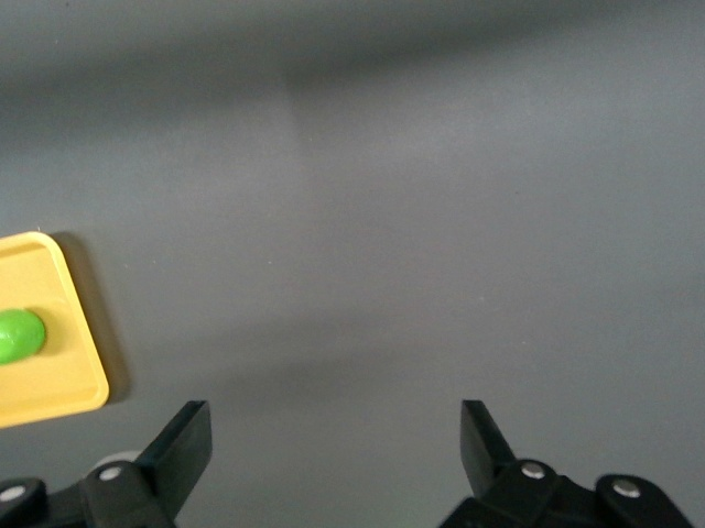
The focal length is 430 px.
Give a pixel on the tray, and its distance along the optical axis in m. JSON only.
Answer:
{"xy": [55, 385], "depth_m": 0.647}

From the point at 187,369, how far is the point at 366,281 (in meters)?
0.298

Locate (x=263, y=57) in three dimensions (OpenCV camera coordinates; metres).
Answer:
(-0.116, -0.265, 0.538)

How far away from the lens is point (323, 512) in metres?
0.662

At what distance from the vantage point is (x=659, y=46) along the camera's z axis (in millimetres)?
506

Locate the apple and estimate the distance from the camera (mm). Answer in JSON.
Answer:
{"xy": [20, 336], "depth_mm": 582}

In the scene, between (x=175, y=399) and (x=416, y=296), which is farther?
(x=175, y=399)

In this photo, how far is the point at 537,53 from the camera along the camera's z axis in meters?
0.516

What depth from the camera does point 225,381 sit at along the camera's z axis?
2.063 feet

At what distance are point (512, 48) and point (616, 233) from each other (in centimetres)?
27.0

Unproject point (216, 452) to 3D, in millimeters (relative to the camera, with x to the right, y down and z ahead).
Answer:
(-215, 289, 654)

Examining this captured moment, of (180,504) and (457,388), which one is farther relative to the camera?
(457,388)

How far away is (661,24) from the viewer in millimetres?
502

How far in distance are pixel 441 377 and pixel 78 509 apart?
0.549 meters

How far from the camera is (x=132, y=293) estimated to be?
61.2cm

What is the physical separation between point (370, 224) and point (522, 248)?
20.3 cm

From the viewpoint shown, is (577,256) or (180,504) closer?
(180,504)

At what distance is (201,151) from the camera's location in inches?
22.27

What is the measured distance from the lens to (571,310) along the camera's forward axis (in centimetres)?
57.4
